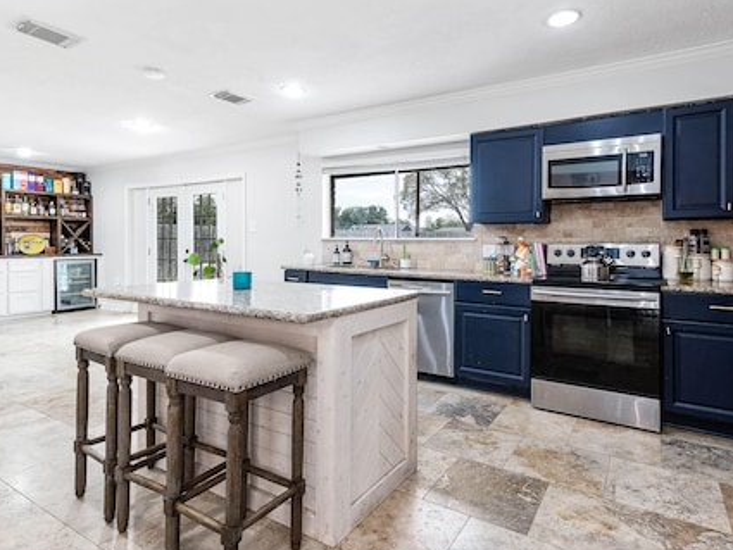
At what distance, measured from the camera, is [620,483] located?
2.33 m

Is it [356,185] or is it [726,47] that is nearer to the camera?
[726,47]

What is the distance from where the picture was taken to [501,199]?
3.73 m

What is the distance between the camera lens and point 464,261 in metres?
4.29

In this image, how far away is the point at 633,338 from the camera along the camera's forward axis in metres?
2.96

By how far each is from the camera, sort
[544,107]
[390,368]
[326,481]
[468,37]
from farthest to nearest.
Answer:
[544,107] → [468,37] → [390,368] → [326,481]

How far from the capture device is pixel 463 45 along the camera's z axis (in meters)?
2.94

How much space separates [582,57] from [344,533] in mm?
3101

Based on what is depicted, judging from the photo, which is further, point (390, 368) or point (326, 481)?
point (390, 368)

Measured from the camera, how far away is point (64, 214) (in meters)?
7.69

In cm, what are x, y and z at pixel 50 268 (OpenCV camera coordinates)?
(-464, -12, 725)

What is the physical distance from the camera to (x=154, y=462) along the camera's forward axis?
2405 mm

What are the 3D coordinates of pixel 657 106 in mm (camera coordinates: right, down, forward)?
(1947, -1131, 3089)

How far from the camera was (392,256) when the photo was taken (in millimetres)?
4760

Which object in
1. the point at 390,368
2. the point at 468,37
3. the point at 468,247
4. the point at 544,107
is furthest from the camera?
the point at 468,247

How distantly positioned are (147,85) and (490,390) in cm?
360

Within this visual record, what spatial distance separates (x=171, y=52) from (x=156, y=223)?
14.9 feet

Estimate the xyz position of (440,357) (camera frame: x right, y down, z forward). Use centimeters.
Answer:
(60, 65, 385)

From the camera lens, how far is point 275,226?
567cm

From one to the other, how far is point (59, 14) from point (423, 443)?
10.2 ft

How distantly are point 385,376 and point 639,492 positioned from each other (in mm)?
1298

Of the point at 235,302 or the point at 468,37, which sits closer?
the point at 235,302

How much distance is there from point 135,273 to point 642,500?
724 centimetres
